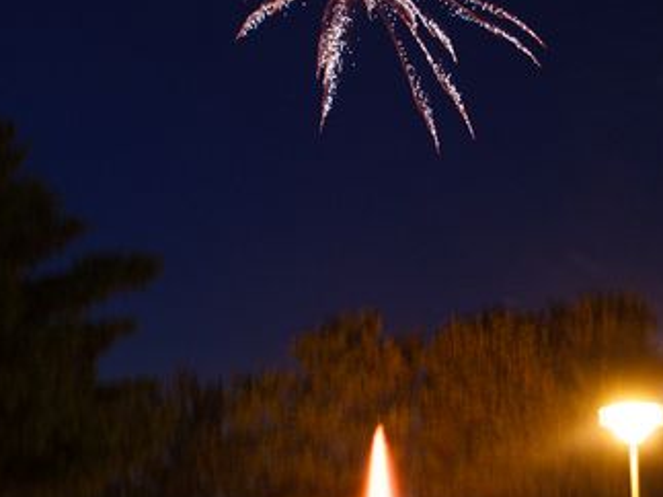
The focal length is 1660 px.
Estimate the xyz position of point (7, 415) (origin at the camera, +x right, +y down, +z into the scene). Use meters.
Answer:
(-3.82, 1.97, 19.83)

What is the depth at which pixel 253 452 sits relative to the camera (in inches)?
2175

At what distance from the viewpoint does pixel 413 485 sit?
5531cm

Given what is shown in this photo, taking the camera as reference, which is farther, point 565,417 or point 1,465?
point 565,417

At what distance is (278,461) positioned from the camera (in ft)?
183

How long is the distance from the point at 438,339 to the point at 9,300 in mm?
38375

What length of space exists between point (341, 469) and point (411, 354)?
5.07 meters

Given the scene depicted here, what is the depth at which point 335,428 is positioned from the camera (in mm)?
56633

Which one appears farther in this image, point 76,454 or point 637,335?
point 637,335

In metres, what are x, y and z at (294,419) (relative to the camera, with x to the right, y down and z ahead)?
(-1.25, 5.85, 56.77)

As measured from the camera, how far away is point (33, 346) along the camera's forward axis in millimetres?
20196

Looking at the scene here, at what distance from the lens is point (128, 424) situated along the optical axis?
20913 millimetres

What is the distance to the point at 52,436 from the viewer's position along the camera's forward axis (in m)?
20.4

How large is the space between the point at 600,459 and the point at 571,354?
152 inches

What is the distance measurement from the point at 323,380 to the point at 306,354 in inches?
44.5

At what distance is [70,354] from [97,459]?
1352 millimetres

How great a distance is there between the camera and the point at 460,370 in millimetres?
56314

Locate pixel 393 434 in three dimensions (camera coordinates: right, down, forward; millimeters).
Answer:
(2098, 6323, 56461)

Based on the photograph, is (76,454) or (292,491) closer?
(76,454)

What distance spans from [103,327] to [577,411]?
3513 cm

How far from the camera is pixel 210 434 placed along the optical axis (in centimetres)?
5486
